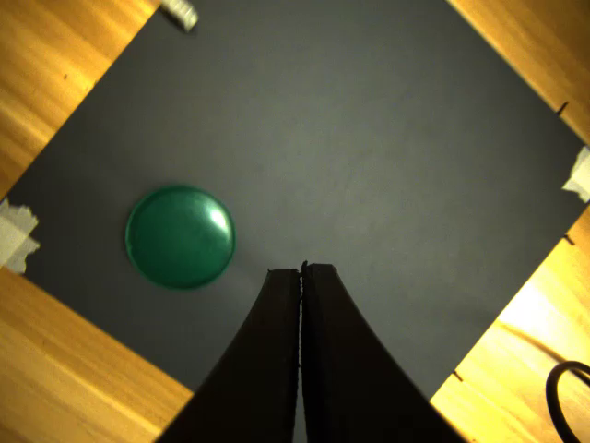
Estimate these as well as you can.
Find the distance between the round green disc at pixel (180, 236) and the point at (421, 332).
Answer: Straight line: 19.5 cm.
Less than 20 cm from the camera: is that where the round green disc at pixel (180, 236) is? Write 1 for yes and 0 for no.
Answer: 0
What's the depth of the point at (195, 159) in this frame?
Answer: Around 40.4 cm.
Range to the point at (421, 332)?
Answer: Around 42.8 cm.
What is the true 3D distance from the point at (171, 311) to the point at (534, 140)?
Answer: It's about 29.6 cm.
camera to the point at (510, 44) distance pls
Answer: I'd estimate 41.6 cm.
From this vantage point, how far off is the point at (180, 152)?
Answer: I'd estimate 40.2 cm.
